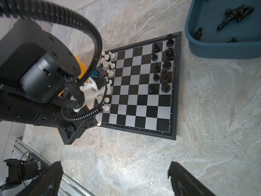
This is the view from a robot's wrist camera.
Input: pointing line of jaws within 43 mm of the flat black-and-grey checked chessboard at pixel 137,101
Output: No.
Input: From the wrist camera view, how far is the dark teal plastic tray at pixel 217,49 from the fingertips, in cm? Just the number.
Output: 27.1
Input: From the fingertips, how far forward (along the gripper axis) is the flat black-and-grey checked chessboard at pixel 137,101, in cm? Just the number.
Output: 21.1
